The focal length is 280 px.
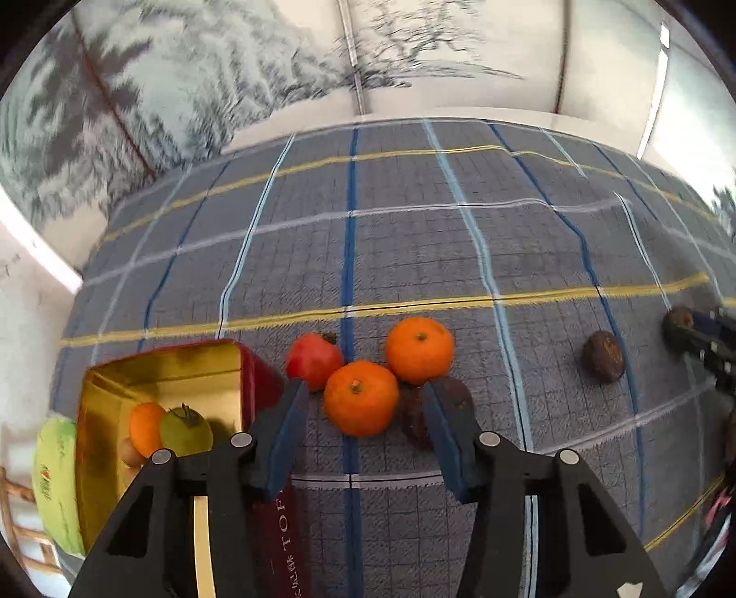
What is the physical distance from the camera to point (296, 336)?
7.53 inches

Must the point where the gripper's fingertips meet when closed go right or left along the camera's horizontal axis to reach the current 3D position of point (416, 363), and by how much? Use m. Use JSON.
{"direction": "right", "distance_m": 0.027}

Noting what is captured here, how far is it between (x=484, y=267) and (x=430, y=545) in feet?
0.63

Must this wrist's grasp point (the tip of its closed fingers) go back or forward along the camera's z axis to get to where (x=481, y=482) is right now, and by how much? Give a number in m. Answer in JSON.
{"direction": "back", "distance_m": 0.074}

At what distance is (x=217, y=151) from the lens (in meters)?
0.48

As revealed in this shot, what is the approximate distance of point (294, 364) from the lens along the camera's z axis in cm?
15.5

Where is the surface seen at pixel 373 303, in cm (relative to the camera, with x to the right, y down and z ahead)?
(0.5, -0.6, 19.7)

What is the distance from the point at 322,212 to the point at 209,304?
135 millimetres

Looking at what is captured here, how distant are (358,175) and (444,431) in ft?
0.92

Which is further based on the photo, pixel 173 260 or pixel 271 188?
pixel 271 188

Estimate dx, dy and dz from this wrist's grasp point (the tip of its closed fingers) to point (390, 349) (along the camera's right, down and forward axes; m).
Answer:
(0.014, -0.014, 0.024)

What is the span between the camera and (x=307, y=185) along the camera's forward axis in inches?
11.39

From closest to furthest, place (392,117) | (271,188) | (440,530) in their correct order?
(440,530), (271,188), (392,117)

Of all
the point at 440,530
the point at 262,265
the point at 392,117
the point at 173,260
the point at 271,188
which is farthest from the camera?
the point at 392,117

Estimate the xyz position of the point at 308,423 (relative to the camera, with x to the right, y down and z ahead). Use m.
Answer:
(-0.034, 0.067, 0.159)

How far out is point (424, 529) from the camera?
0.395ft

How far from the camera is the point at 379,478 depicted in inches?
5.50

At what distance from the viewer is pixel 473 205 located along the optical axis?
0.24 m

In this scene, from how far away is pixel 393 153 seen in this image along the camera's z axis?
0.30 metres

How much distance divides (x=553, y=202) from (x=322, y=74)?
1.575 ft

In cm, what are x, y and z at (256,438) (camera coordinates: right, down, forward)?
(-3.2, 3.7, 7.3)

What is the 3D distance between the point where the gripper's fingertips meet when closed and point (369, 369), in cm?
1.5

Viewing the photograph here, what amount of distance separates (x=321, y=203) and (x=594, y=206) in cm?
30.0

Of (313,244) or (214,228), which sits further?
(214,228)

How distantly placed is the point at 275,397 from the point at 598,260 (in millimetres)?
283

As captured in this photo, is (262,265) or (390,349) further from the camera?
(262,265)

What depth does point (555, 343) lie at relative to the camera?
163mm
